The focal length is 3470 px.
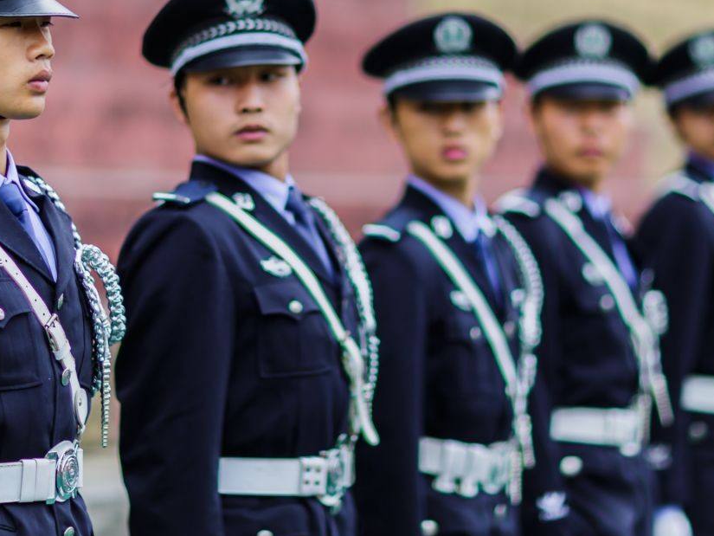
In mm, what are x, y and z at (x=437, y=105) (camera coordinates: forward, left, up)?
(9102, -211, 427)

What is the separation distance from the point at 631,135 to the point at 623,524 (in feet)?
33.8

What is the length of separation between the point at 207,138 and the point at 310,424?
2.43 feet

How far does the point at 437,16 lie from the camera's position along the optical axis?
9311 millimetres

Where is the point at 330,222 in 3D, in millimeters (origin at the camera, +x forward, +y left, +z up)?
(8109, 63, 107)

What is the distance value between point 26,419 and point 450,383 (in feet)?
9.26

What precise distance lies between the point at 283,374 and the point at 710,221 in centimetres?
409

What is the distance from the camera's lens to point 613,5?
2129 centimetres

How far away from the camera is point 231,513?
7322 mm

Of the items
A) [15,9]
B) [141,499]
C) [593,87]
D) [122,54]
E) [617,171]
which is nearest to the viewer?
[15,9]

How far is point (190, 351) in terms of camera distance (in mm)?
7185

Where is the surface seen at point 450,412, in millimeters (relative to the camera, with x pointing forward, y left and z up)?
(8593, -231, -357)

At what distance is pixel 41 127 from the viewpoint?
43.1 feet

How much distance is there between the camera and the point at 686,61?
11.9m

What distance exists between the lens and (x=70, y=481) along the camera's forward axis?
6150mm

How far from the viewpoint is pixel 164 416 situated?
717cm

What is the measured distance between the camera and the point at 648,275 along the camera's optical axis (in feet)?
36.7

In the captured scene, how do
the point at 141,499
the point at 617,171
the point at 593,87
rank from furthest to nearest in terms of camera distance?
1. the point at 617,171
2. the point at 593,87
3. the point at 141,499

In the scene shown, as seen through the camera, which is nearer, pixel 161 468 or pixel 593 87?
pixel 161 468

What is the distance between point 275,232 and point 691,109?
456 cm

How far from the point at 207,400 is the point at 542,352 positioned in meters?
2.62

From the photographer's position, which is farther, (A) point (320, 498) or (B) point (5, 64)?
(A) point (320, 498)

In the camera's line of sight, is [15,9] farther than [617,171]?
No
